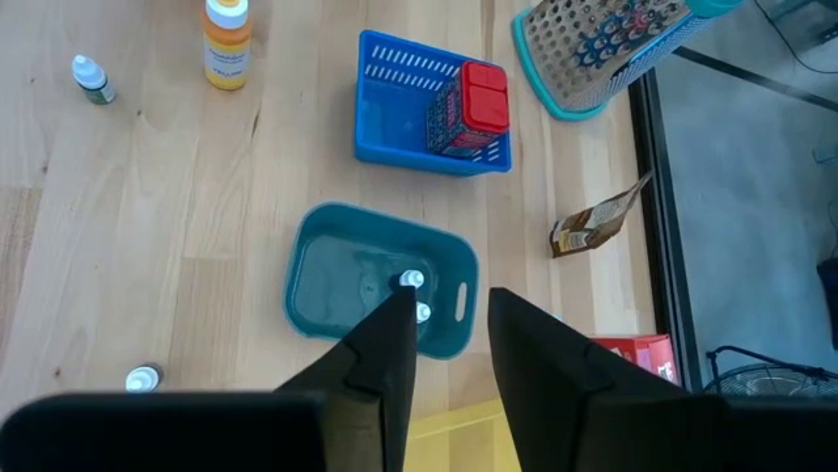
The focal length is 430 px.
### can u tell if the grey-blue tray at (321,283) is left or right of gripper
I'd say left.

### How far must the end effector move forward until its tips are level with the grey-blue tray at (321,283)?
Approx. 23.4 centimeters.

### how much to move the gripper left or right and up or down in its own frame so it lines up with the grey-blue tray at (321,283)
You'd move 9.4 centimeters to the left and 11.4 centimeters down.

